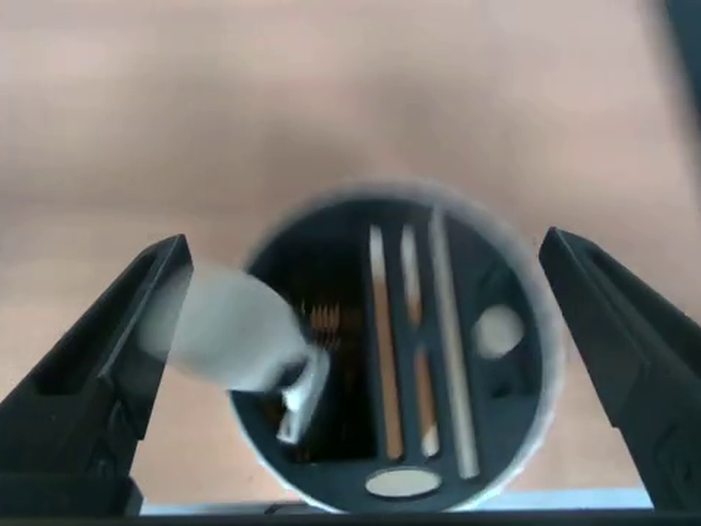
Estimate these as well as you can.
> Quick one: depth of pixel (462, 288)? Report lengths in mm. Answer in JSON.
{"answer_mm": 217}
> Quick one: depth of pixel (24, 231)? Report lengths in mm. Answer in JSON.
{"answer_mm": 411}
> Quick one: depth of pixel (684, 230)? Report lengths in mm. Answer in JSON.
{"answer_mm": 432}
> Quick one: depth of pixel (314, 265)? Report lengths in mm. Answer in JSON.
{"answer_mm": 224}
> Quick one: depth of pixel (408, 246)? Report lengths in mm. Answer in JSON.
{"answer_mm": 224}
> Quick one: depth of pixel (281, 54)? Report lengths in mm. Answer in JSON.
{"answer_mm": 506}
